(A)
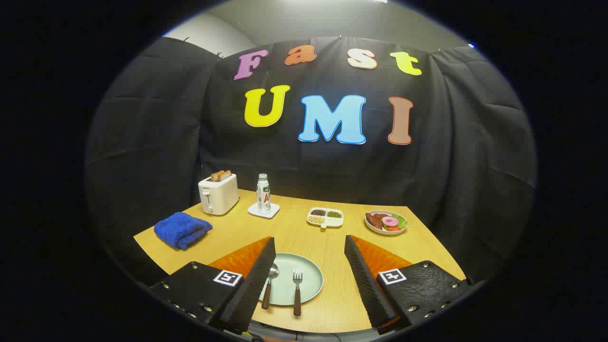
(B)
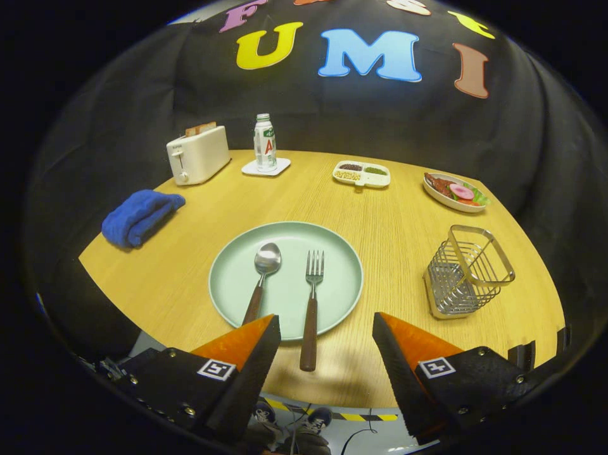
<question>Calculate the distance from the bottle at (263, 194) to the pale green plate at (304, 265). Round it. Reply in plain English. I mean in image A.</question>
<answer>I get 41cm.</answer>
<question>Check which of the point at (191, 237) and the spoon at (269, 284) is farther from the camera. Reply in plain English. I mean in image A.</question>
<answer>The point at (191, 237) is further.</answer>
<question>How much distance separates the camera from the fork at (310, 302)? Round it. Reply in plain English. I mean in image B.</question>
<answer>That's 23cm.</answer>
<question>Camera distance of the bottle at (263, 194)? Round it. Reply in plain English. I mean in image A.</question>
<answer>I'd estimate 68cm.</answer>
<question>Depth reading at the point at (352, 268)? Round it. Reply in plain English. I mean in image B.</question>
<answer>I'd estimate 27cm.</answer>
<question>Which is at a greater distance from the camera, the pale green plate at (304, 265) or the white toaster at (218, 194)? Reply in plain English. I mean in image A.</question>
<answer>The more distant is the white toaster.</answer>
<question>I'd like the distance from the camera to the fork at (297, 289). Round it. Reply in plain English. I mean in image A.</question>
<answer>28cm, roughly.</answer>
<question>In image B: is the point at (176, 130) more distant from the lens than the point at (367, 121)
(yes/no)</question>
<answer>yes</answer>
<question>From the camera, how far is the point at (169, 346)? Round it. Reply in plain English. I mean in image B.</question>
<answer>18cm from the camera.</answer>
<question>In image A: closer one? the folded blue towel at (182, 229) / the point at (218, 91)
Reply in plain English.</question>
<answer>The folded blue towel at (182, 229) is closer.</answer>
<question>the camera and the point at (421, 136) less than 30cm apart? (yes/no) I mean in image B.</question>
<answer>no</answer>
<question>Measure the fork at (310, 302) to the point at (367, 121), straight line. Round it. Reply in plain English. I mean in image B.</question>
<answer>My estimate is 70cm.</answer>
